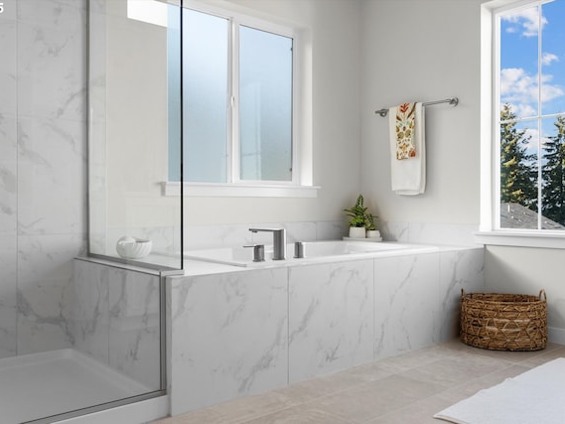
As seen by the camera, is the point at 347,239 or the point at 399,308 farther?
the point at 347,239

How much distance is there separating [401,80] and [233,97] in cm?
126

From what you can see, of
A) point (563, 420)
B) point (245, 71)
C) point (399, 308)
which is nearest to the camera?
point (563, 420)

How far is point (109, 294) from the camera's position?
7.90 feet

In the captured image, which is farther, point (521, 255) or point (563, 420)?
point (521, 255)

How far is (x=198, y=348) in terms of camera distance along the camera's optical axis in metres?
2.25

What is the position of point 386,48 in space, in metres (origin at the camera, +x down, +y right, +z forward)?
(-1.23, 0.78, 4.16)

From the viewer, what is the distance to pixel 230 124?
368 centimetres

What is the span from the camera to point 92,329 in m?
2.45

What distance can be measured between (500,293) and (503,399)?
135cm

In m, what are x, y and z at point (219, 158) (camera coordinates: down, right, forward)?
(-0.35, -0.41, 3.63)

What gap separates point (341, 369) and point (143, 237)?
119 cm

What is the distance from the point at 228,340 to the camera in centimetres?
234

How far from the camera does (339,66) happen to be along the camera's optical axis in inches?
165

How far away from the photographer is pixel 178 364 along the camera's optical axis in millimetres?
2191

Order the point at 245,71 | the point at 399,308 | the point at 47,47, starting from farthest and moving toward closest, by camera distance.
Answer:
the point at 245,71 → the point at 399,308 → the point at 47,47

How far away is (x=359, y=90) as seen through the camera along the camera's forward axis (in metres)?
4.34

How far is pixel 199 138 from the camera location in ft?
11.6

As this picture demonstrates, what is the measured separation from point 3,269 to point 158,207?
0.75 metres

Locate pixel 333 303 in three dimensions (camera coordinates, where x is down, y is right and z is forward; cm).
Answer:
(45, 25, 274)

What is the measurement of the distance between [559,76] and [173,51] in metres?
2.41

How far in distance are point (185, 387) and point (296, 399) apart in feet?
1.58

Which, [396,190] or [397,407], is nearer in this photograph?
[397,407]
